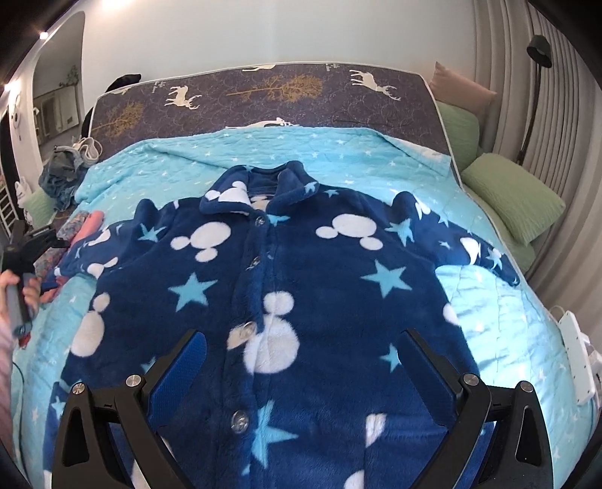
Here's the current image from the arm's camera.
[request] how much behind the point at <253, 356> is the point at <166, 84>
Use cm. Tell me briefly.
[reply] by 64.1 cm
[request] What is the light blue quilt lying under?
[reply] The quilt is under a dark blue garment that is spread out on top of it.
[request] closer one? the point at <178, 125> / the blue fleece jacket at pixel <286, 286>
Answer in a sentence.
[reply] Pretty sure it's the blue fleece jacket at pixel <286, 286>.
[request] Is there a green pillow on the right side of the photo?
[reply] Yes, there is.
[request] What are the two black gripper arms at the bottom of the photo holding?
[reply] They do not appear to be holding anything; their jaws are over the front of the spread-out clothing.
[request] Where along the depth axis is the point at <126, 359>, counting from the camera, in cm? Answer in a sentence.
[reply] The point at <126, 359> sits about 15.9 cm away.
